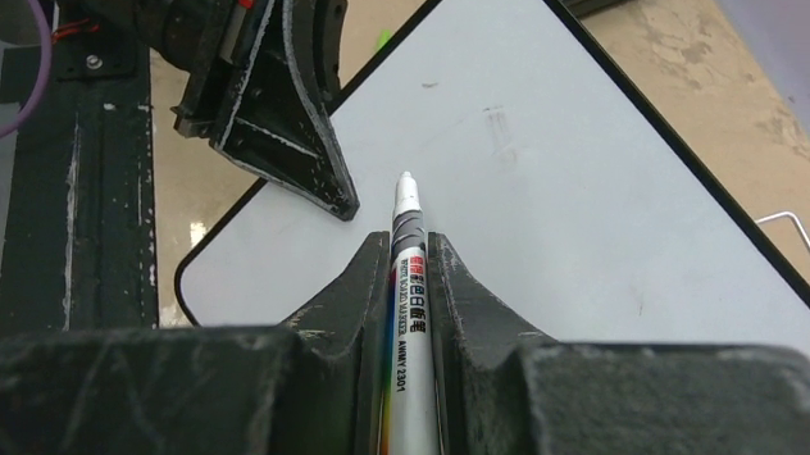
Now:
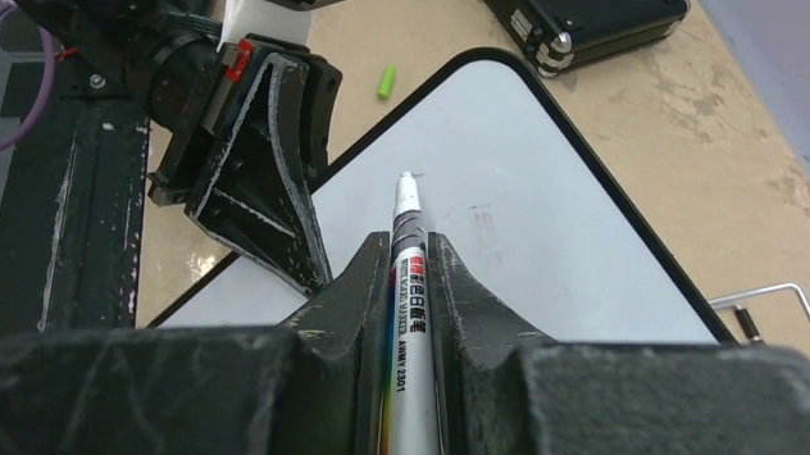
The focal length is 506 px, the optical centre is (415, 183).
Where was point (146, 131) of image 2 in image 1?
[148, 109]
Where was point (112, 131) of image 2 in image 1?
[113, 111]
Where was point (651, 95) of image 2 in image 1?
[641, 46]
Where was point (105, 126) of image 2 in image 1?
[106, 106]
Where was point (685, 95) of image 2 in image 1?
[673, 45]
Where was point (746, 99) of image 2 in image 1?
[732, 45]
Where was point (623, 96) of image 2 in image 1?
[614, 49]
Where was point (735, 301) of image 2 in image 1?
hidden
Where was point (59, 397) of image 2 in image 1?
on the gripper
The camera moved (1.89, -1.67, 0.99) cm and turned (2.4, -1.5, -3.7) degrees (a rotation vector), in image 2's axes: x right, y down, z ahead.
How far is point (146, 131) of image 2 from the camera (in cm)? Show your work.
Same point in image 1: (148, 109)
Lens distortion: small
Without the rotation = (148, 109) rotated by (-2.4, 1.5, 3.7) degrees = (171, 115)
Parallax in x = 171 - 146 = 25 px
Pixels from centre = 171 - 415 = -244 px
Depth = (focal length · move right - pixels from centre · move ahead) / parallax = (506 · 1.89 - (-244) · 0.99) / 25 = (956.34 - (-241.56)) / 25 = 1197.9 / 25 = 47.9 cm
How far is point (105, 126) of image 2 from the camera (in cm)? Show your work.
Same point in image 1: (106, 106)
Lens distortion: small
Without the rotation = (106, 106) rotated by (-2.4, 1.5, 3.7) degrees = (131, 110)
Parallax in x = 131 - 105 = 26 px
Pixels from centre = 131 - 415 = -284 px
Depth = (focal length · move right - pixels from centre · move ahead) / parallax = (506 · 1.89 - (-284) · 0.99) / 26 = (956.34 - (-281.16)) / 26 = 1237.5 / 26 = 47.6 cm
